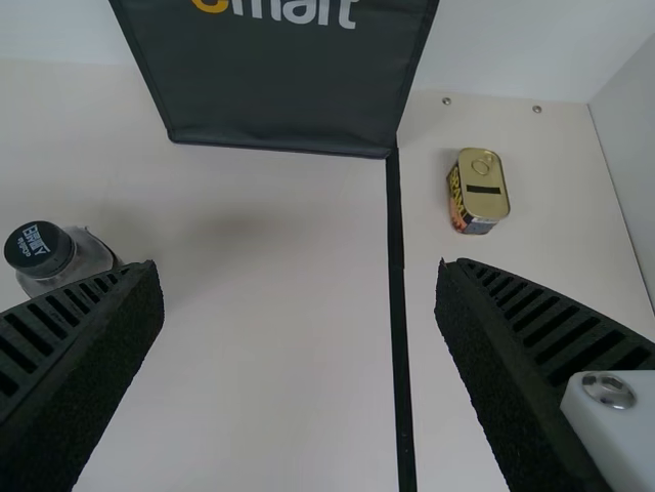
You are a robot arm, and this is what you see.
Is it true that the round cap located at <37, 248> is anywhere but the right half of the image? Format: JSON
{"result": "yes"}
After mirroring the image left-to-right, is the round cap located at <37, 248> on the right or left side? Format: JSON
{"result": "right"}
